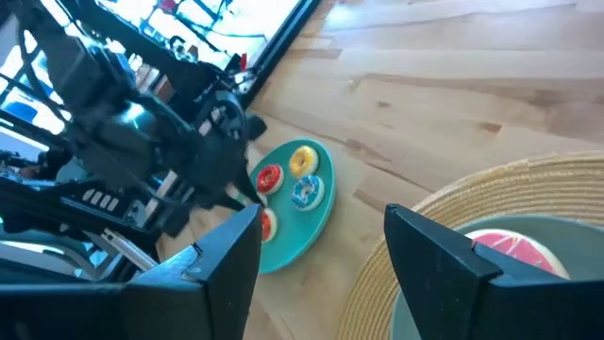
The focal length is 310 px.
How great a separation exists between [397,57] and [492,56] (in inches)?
5.14

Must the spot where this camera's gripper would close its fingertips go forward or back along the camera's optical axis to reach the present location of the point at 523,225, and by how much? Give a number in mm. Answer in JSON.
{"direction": "forward", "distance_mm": 117}

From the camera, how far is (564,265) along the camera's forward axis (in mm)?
213

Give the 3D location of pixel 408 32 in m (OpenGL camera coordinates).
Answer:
(0.158, 0.200, -0.449)

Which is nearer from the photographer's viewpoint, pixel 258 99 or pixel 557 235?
pixel 557 235

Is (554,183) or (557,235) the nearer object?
(557,235)

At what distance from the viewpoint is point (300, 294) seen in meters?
0.35

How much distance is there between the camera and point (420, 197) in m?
0.31

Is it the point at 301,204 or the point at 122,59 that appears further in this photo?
the point at 301,204

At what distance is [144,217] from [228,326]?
2.381 ft

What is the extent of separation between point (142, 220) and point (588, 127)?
2.499 feet

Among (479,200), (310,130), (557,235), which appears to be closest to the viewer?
(557,235)

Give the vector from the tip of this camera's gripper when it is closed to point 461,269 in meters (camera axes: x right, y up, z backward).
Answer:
(0.024, -0.003, 0.044)

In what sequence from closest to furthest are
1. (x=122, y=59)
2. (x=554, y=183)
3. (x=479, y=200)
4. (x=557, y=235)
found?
(x=557, y=235), (x=554, y=183), (x=479, y=200), (x=122, y=59)

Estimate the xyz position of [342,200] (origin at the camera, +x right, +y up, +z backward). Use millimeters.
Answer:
(51, -39, -381)

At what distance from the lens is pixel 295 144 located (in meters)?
0.46

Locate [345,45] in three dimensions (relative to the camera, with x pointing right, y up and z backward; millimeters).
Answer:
(81, 218, -546)

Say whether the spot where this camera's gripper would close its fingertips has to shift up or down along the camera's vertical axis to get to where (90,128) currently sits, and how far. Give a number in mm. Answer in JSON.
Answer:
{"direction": "up", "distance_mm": 55}

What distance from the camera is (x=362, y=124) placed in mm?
421

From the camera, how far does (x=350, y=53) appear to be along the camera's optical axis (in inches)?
20.67

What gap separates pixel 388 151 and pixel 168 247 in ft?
1.62

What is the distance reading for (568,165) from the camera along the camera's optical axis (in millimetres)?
242

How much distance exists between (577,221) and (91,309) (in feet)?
0.95

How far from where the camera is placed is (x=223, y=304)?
0.217 feet

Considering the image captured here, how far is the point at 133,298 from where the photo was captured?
0.117 feet

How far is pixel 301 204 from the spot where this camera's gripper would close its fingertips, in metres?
0.29

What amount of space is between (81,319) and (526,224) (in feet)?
0.89
